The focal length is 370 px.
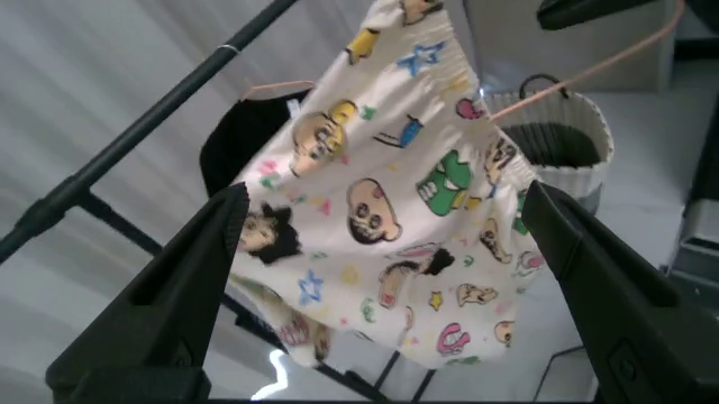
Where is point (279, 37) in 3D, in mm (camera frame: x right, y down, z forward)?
(-245, -528, 1150)

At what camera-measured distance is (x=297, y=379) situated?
4.608 ft

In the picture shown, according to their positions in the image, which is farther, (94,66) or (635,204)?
(635,204)

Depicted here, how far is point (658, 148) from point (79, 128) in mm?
1881

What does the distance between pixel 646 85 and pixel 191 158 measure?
1.81m

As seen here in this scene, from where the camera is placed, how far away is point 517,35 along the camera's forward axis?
1682mm

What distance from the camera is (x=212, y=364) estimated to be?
1282mm

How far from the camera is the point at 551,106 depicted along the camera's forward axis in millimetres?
1159

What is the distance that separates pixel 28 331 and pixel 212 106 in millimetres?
751

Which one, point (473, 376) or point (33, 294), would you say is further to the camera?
point (473, 376)

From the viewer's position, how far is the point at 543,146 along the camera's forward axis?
1338 millimetres

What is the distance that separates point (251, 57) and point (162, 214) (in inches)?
21.31

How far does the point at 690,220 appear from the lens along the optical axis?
1.14m

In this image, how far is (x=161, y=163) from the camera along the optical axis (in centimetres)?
101.5

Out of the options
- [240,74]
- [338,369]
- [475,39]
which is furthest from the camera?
[475,39]

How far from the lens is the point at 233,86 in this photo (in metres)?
1.10

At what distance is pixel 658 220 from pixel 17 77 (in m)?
1.84

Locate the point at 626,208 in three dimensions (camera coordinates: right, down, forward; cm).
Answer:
(95.4, 1.8, 126.6)

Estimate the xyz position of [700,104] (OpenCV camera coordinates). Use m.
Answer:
(1.334, -0.381, 1.388)

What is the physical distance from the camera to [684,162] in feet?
4.20

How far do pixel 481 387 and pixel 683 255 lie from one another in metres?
0.74

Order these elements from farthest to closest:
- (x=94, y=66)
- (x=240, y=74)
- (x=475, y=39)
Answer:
(x=475, y=39), (x=240, y=74), (x=94, y=66)

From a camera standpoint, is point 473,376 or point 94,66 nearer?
point 94,66
